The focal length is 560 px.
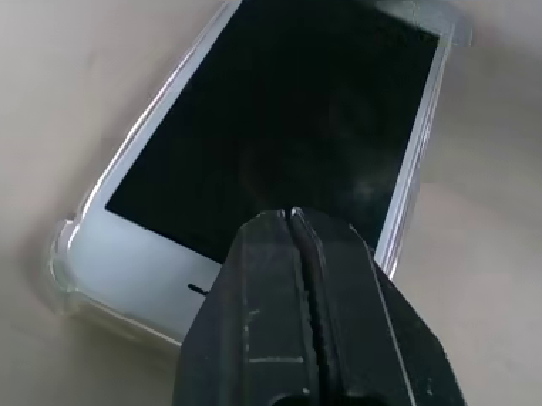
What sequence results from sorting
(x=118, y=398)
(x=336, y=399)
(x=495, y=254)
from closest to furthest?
1. (x=336, y=399)
2. (x=118, y=398)
3. (x=495, y=254)

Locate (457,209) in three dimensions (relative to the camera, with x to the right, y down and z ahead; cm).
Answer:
(4.2, 0.1, 12.9)

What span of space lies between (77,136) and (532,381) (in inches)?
4.05

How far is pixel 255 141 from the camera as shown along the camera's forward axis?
119 mm

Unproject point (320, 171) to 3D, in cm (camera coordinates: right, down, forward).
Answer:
(1.0, -0.7, 12.0)

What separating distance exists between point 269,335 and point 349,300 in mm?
11

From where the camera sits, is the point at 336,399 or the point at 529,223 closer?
the point at 336,399

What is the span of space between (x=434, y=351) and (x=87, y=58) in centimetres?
10.3

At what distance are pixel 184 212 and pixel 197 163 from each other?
0.01 metres

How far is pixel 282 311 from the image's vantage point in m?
0.07

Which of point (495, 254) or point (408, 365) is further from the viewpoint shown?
point (495, 254)

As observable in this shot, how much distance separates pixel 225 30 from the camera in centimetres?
13.9

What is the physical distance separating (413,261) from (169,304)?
52 mm

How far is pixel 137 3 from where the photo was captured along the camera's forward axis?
14.2 centimetres

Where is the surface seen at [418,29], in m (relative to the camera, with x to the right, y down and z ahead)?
(0.040, -0.048, 0.156)

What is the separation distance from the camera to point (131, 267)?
0.10 metres

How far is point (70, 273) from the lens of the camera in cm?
9.6

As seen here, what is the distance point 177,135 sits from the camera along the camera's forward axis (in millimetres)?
118

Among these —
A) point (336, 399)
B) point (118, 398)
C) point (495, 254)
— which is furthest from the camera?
point (495, 254)

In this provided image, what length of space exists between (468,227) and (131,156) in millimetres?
74

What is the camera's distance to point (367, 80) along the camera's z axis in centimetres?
13.6

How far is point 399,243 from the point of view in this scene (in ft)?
0.38

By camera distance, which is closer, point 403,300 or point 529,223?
point 403,300
